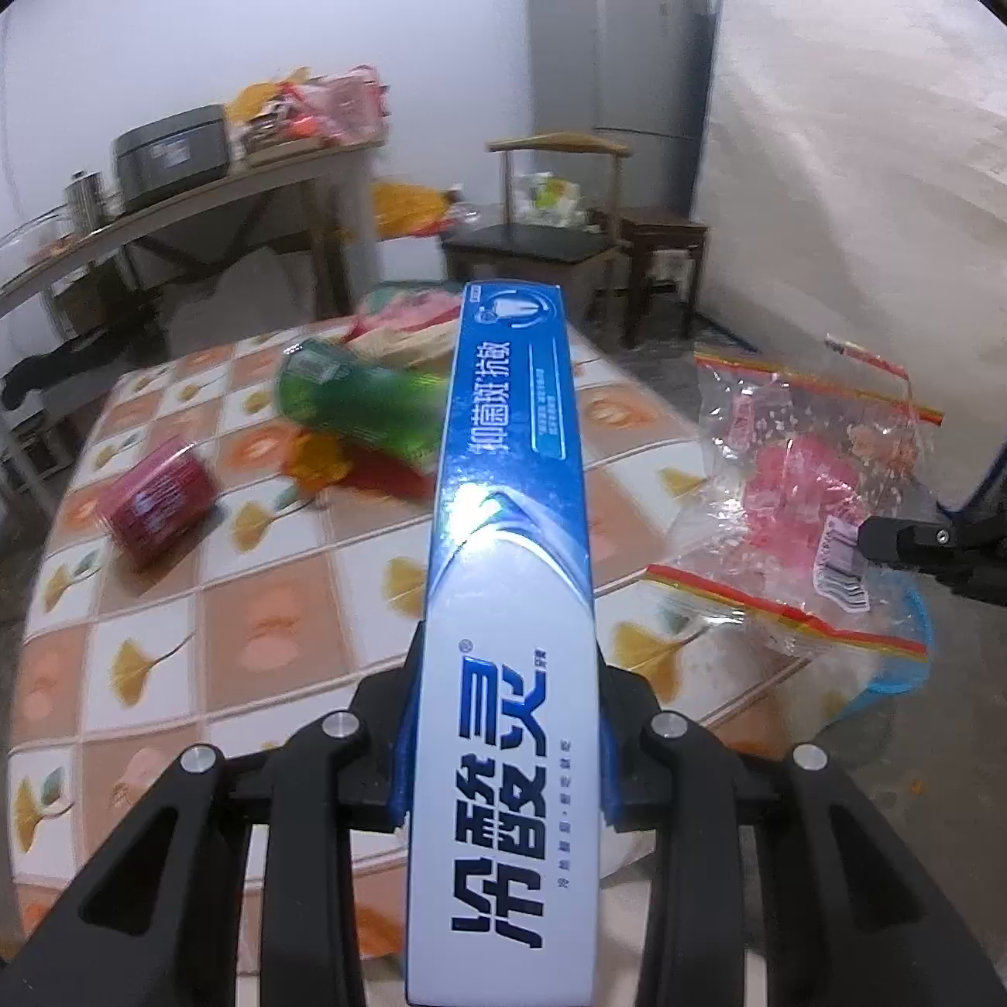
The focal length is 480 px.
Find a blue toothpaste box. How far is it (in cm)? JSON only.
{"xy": [508, 543], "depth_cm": 10.4}
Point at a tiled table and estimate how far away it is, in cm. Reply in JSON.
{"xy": [264, 620], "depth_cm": 25.8}
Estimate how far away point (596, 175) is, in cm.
146.3
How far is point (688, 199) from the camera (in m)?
1.56
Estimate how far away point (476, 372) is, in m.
0.13
